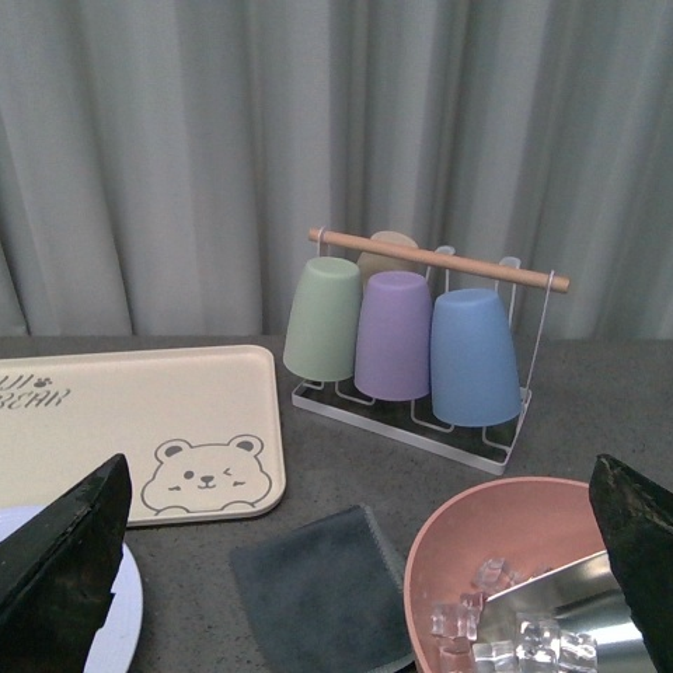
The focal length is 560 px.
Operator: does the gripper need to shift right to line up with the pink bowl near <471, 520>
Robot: yes
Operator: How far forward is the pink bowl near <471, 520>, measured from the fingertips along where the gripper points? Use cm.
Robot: Roughly 18.5 cm.
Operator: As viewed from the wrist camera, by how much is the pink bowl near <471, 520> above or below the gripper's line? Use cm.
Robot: 21.6 cm down in the wrist view.
